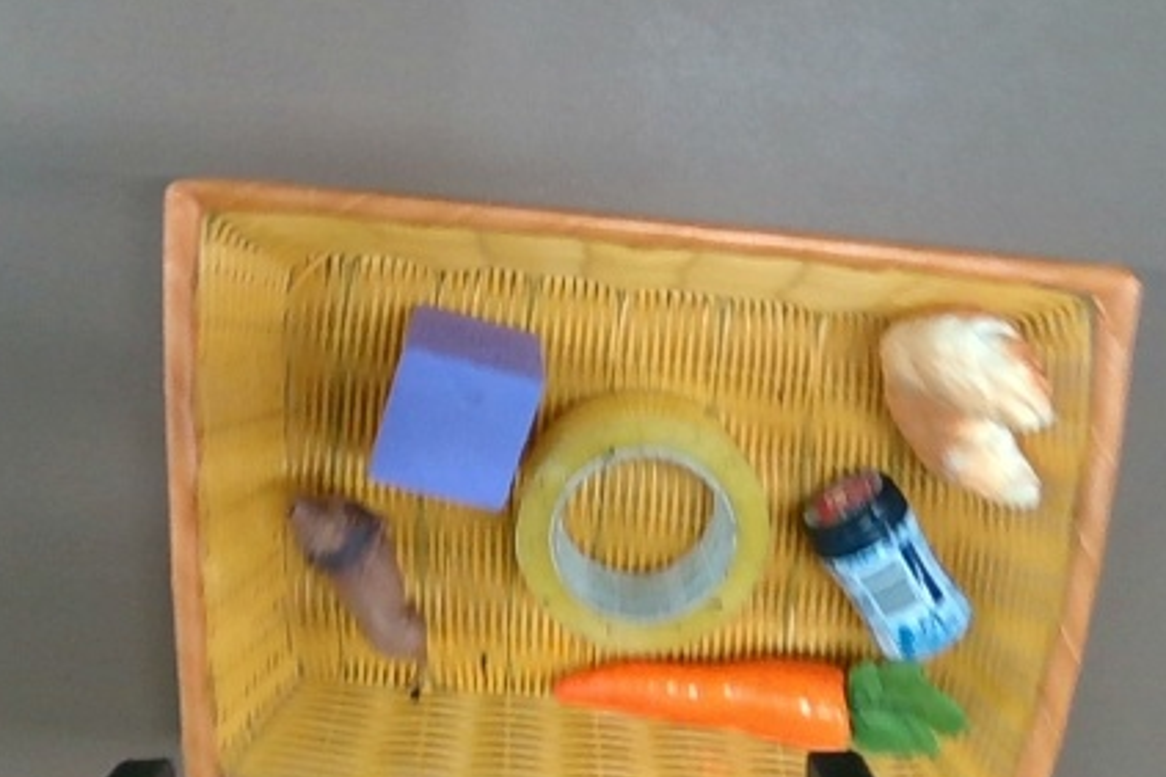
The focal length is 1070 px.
Input: Quick one: the yellow tape roll narrower than 2 inches?
Output: nope
Input: quick one: does the yellow tape roll move right or left to get to the yellow basket located at (293, 282)?
Output: left
Input: Moving the yellow tape roll toward the yellow basket located at (293, 282): up or down, as seen in the picture?
Output: up
